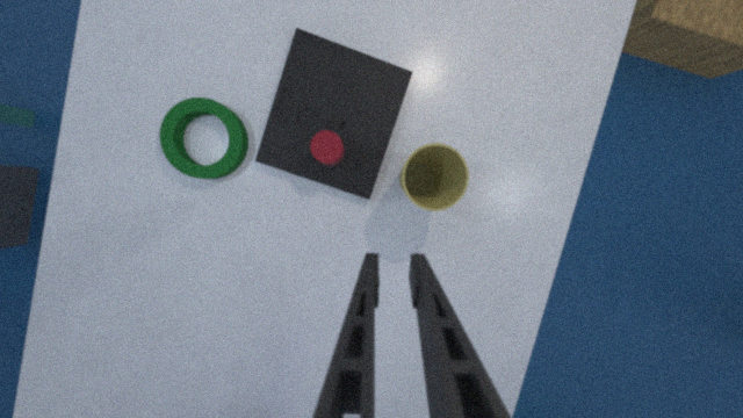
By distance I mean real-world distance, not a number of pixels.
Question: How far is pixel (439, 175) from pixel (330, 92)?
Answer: 20.2 cm

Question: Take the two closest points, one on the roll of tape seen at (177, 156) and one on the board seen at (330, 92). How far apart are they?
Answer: 2.0 cm

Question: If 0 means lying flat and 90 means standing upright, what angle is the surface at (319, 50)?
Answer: 0°

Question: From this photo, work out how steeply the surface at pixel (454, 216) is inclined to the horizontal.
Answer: 0°

